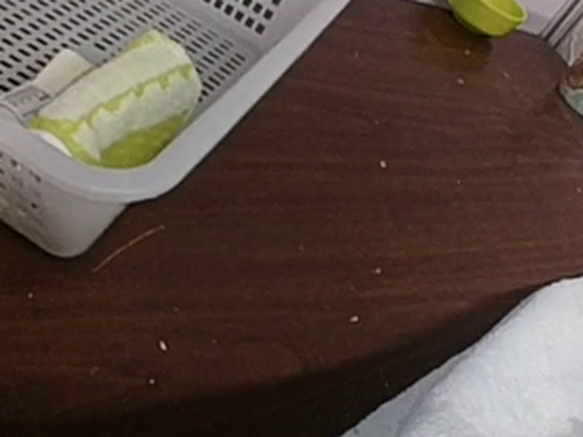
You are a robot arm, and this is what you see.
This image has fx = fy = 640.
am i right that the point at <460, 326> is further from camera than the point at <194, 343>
yes
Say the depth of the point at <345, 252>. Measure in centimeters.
41.3 centimetres
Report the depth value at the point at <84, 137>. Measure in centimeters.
28.3 centimetres
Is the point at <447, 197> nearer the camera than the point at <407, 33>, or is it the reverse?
the point at <447, 197>
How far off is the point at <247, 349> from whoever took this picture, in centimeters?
33.3 centimetres
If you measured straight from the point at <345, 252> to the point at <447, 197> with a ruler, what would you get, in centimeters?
13.5 centimetres
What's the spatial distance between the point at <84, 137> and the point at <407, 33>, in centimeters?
48.9 centimetres
